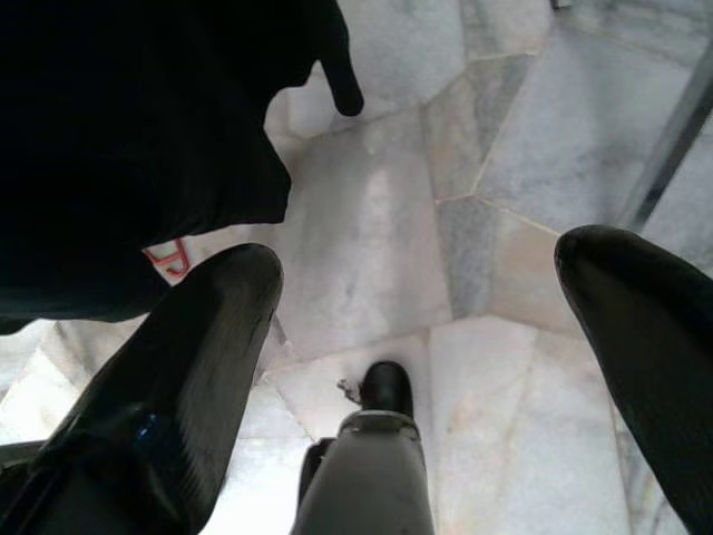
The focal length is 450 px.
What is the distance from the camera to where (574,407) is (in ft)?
1.947

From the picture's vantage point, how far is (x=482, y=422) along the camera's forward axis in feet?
1.979

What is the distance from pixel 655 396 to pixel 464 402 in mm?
570

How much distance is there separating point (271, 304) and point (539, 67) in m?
0.661

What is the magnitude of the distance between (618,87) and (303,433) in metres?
0.649

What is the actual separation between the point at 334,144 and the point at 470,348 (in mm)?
346

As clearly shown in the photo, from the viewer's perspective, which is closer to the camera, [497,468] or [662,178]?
[662,178]

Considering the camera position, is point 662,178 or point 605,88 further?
point 605,88

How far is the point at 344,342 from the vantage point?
0.628 m

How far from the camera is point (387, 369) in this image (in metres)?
0.605

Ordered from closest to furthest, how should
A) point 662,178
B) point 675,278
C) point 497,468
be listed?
point 675,278 < point 662,178 < point 497,468

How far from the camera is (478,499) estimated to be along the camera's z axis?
1.964ft

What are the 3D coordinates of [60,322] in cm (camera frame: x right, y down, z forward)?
(-44.3, 9.4, 66.2)

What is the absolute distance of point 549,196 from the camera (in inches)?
24.15

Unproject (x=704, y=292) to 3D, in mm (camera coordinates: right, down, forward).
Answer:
(53, 5, 67)

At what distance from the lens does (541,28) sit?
632 millimetres

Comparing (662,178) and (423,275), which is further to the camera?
(423,275)

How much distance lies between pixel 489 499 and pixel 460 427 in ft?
0.337

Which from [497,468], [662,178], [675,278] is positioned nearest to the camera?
[675,278]

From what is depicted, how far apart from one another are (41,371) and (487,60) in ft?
2.616

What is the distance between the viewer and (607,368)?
85 millimetres

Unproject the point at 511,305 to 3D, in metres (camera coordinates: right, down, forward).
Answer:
(0.210, 0.063, 0.609)

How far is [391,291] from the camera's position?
2.054 ft
